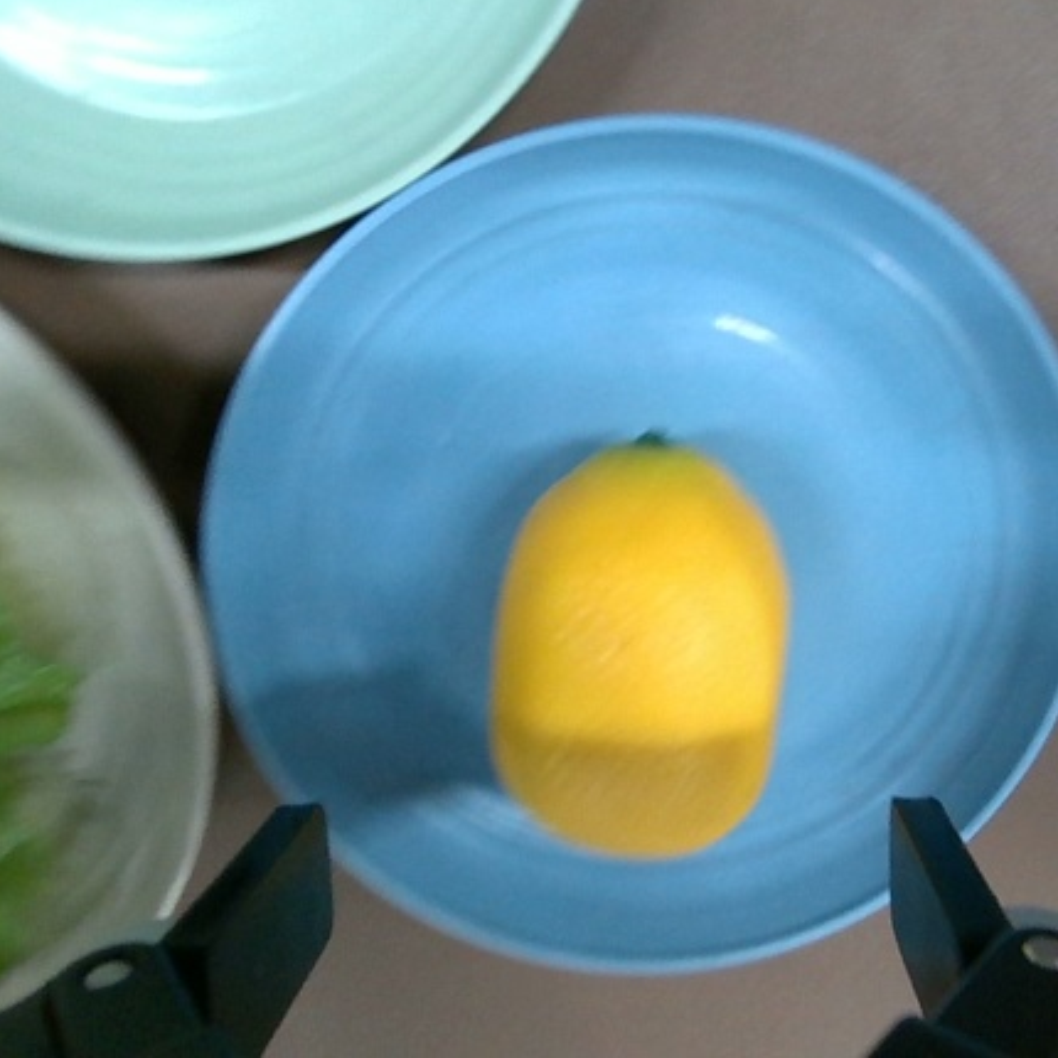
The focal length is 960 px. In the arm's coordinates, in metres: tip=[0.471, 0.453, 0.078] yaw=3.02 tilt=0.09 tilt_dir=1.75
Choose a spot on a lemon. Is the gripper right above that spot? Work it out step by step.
Lemon: pixel (638, 648)
Spot straight below the gripper: (612, 767)
Offset right in the image ≈ 0.005 m
Offset up in the image ≈ 0.024 m
Image right, in the arm's axes = (cos(yaw), sin(yaw)) = (cos(3.02), sin(3.02)) = (-0.993, 0.121)
Image up, in the arm's axes = (-sin(yaw), cos(yaw)) = (-0.121, -0.993)
Move = offset right · image right + offset up · image up = 0.005 · (-0.993, 0.121) + 0.024 · (-0.121, -0.993) = (-0.008, -0.023) m
Target = tip + move = (0.471, 0.453) + (-0.008, -0.023) = (0.463, 0.430) m
Distance to move = √((-0.008)² + (-0.023)²) = 0.024 m
Lined up (within 0.02 m)? 0.024 ≥ 0.02, so no
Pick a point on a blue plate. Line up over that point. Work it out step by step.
Blue plate: pixel (914, 394)
Spot straight below the gripper: (612, 767)
Offset right in the image ≈ 0.071 m
Offset up in the image ≈ 0.063 m
Image right, in the arm's axes = (cos(yaw), sin(yaw)) = (cos(3.02), sin(3.02)) = (-0.993, 0.121)
Image up, in the arm's axes = (-sin(yaw), cos(yaw)) = (-0.121, -0.993)
Move = offset right · image right + offset up · image up = 0.071 · (-0.993, 0.121) + 0.063 · (-0.121, -0.993) = (-0.078, -0.054) m
Target = tip + move = (0.471, 0.453) + (-0.078, -0.054) = (0.393, 0.399) m
Distance to move = √((-0.078)² + (-0.054)²) = 0.095 m
Lined up already (within 0.02 m)? 0.095 ≥ 0.02, so no
